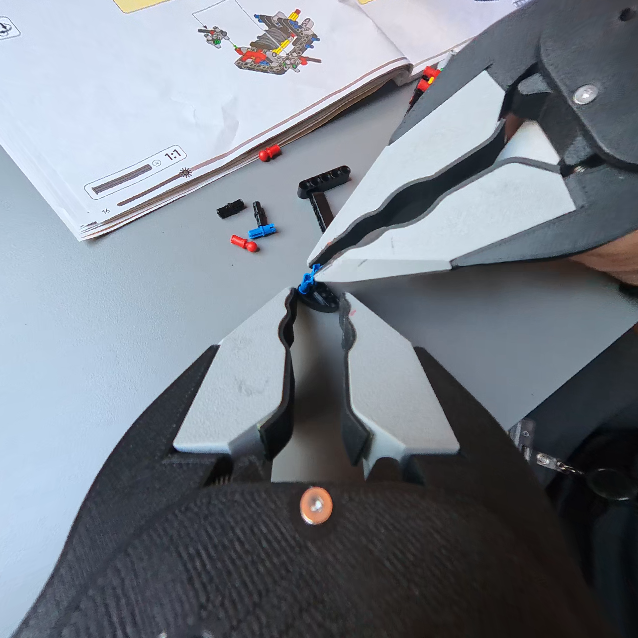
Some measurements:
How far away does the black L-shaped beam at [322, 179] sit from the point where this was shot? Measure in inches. Looks like 6.8 in.
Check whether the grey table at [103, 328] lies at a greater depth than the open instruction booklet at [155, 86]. No
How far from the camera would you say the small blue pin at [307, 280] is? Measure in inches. Roughly 5.5 in.
